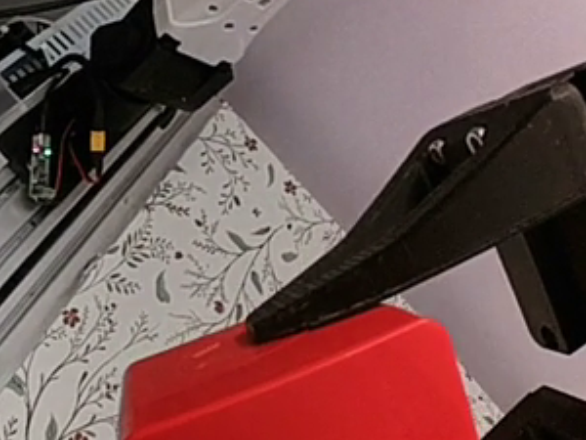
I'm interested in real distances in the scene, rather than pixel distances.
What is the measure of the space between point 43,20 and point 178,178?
19.0 cm

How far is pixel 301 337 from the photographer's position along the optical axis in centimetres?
12.4

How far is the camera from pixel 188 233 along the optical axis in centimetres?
57.8

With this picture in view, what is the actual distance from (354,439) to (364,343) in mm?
16

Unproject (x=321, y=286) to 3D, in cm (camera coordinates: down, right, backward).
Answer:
(1.3, 0.5, -12.6)

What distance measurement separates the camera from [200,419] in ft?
0.329

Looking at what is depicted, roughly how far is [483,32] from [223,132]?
0.281 m

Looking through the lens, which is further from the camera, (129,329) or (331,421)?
(129,329)

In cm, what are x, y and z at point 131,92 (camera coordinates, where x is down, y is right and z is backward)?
(-9.2, -11.6, -46.8)

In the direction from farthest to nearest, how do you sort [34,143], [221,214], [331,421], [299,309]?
1. [221,214]
2. [34,143]
3. [299,309]
4. [331,421]

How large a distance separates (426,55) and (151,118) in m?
0.283

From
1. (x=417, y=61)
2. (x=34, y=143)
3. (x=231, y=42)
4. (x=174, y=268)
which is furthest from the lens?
(x=417, y=61)

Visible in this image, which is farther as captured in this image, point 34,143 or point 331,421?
point 34,143

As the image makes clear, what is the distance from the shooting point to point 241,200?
648mm

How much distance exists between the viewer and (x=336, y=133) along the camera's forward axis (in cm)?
74.3

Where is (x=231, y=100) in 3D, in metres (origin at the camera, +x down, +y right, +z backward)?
(-0.136, -0.070, -0.750)

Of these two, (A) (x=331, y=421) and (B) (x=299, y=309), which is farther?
(B) (x=299, y=309)

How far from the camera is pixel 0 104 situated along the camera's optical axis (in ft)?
1.586

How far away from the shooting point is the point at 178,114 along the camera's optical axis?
63.0 cm

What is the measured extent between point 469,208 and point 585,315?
6.8cm

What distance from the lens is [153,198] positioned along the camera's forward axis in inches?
22.23

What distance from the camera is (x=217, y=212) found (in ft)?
2.020

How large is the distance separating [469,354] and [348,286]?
81.4 centimetres
